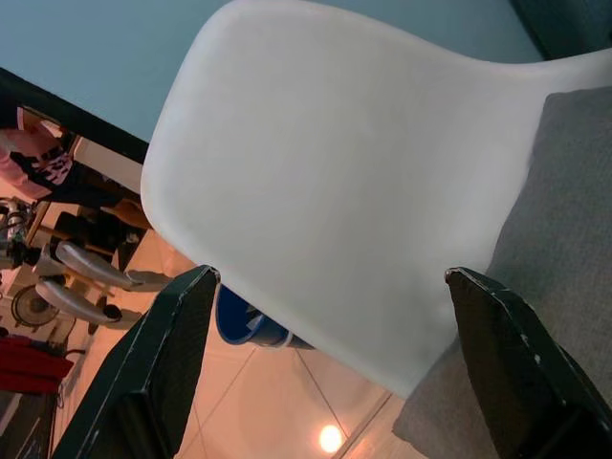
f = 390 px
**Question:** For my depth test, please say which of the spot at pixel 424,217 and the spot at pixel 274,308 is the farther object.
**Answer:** The spot at pixel 424,217.

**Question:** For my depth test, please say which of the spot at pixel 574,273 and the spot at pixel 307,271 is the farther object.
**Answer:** The spot at pixel 307,271.

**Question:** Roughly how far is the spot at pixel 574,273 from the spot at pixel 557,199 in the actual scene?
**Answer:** 80 mm.

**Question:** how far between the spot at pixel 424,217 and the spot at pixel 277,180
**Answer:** 167 mm.

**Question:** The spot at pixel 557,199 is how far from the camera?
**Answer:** 351 mm.

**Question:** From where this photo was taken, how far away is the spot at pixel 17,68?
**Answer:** 367 mm.

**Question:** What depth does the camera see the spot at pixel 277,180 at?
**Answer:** 394 mm.

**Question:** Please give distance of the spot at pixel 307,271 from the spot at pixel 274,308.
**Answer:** 49 mm.

